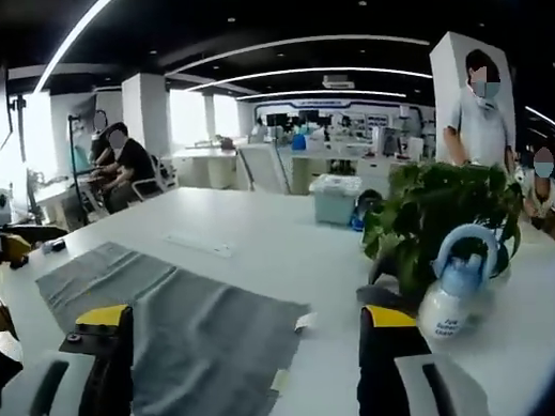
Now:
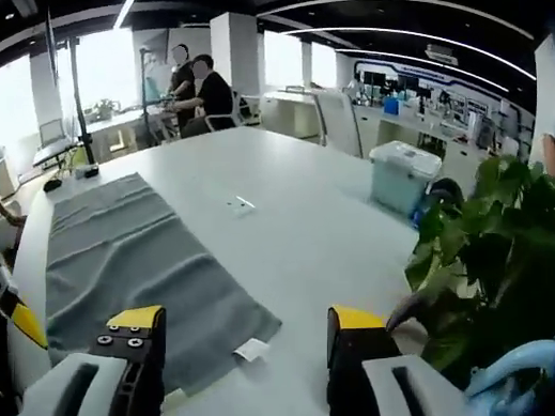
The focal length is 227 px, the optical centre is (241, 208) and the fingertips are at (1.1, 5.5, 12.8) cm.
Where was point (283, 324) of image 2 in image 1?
[311, 303]
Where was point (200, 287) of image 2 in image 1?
[241, 306]
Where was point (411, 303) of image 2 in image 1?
[377, 264]
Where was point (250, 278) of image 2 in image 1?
[270, 290]
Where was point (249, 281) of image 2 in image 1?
[271, 292]
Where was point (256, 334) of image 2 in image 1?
[299, 316]
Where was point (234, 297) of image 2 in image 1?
[270, 303]
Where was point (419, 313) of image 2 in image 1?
[386, 268]
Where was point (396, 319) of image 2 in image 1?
[373, 276]
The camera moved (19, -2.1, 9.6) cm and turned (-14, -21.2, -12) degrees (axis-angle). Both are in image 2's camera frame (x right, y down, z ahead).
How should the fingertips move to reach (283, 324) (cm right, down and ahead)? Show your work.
Match in image 1: (311, 303)
Lens distortion: significant, but it mostly cancels in the depth
Without the rotation = (311, 303) rotated by (14, 21.2, 12) degrees = (389, 276)
Parallax in x = 389 - 283 = 106 px
Pixels from centre = 389 - 241 = 148 px
Depth = (focal length * move right - pixels from centre * move ahead) / parallax = (227 * 19 - 148 * 9.6) / 106 = (4313 - 1420.8) / 106 = 2892.2 / 106 = 27.3 cm
Right of the camera ~ 5.7 cm
Down from the camera ~ 15.6 cm
Offset = (right, down, depth) - fingertips = (5.7, 15.6, 27.3) - (1.1, 5.5, 12.8) = (4.6, 10.1, 14.5) cm
Would closing now pinch that exact spot? no
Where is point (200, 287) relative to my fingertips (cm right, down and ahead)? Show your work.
Match in image 1: (241, 306)
Lens distortion: small
Without the rotation = (241, 306) rotated by (14, 21.2, 12) degrees = (311, 255)
Parallax in x = 311 - 200 = 111 px
Pixels from centre = 311 - 241 = 70 px
Depth = (focal length * move right - pixels from centre * move ahead) / parallax = (227 * 19 - 70 * 9.6) / 111 = (4313 - 672) / 111 = 3641 / 111 = 32.8 cm
Right of the camera ~ -6.2 cm
Down from the camera ~ 12.0 cm
Offset = (right, down, depth) - fingertips = (-6.2, 12.0, 32.8) - (1.1, 5.5, 12.8) = (-7.3, 6.5, 20.0) cm
Would closing now pinch that exact spot? no
